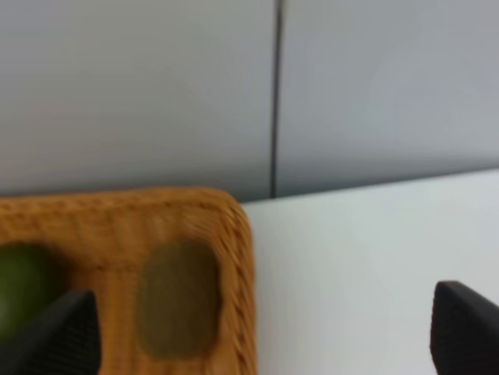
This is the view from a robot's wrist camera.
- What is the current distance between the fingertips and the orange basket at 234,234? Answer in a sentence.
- I estimate 19.3 centimetres.
